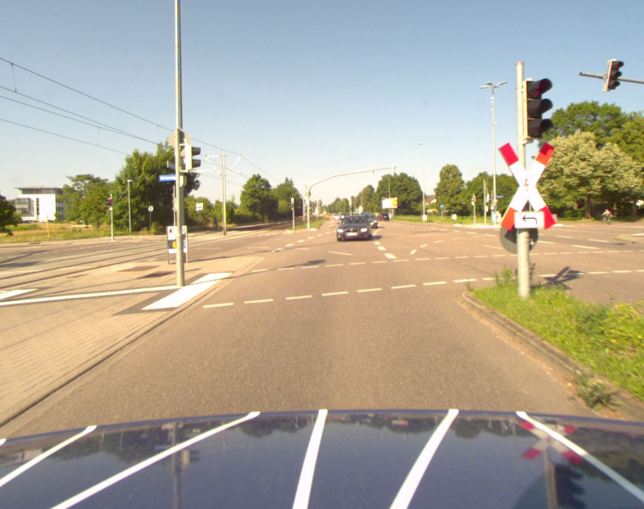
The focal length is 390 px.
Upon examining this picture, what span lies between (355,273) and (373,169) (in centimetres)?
3217

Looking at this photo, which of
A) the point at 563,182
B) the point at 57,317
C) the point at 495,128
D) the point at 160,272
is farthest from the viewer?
the point at 563,182

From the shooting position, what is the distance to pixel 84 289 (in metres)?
9.57

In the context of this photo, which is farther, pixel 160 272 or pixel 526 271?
pixel 160 272

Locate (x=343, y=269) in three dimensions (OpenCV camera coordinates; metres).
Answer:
(0.62, 0.39, 11.38)

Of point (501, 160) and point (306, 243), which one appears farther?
point (306, 243)

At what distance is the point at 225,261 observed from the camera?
549 inches

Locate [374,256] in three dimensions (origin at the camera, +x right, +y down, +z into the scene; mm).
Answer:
(1882, 42, 14114)

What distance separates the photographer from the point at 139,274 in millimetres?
11888

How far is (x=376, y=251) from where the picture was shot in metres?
16.0

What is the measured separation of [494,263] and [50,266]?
16387 millimetres

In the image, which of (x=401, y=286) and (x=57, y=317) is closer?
(x=57, y=317)

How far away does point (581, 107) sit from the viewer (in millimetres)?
64835

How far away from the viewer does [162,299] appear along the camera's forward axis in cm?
808

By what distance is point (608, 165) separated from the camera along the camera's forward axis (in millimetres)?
44872

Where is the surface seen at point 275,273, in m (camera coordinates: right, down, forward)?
(-1.31, 0.49, 10.95)

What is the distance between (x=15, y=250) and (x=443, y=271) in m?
26.6

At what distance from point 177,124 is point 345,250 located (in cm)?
842

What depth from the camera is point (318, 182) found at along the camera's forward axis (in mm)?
40705

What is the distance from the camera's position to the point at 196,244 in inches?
1008

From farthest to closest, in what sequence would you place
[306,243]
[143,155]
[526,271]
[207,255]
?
[143,155] → [306,243] → [207,255] → [526,271]

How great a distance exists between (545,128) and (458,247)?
219 feet

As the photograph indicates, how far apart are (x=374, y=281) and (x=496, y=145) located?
35075 mm
